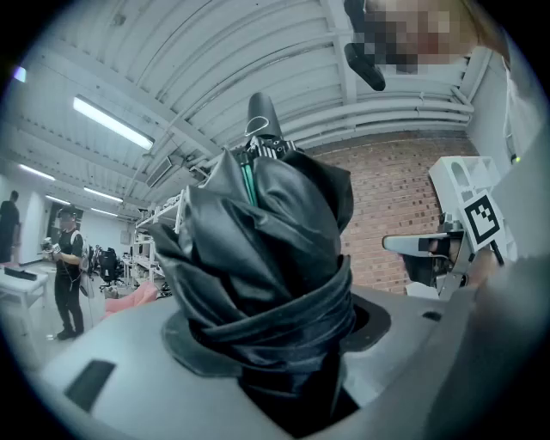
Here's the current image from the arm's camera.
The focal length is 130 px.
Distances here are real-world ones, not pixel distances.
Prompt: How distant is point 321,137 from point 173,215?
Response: approx 233.8 cm

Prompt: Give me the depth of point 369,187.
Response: It's 114.8 cm away.

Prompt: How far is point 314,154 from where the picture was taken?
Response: About 147.8 cm from the camera.

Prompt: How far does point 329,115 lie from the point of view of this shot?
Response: 101.7 cm from the camera.

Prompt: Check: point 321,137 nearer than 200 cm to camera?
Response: Yes.

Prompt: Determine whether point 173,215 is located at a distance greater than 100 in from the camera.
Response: No.

